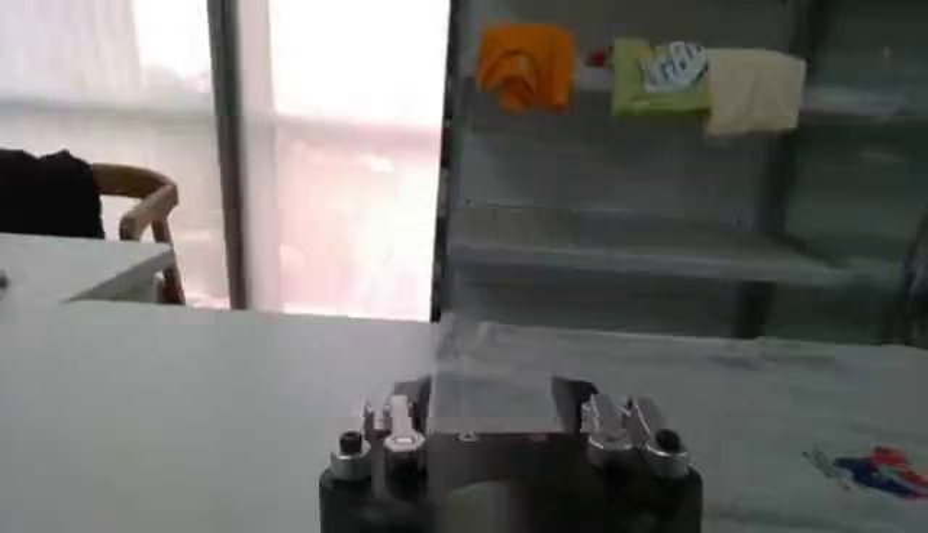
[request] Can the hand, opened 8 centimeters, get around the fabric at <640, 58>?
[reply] No
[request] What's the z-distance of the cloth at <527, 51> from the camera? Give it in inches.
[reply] Its depth is about 34.8 inches.
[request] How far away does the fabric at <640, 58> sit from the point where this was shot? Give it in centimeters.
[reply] Estimated at 91.2 centimeters.
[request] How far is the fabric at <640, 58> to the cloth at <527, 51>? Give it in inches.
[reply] Roughly 8.8 inches in a straight line.
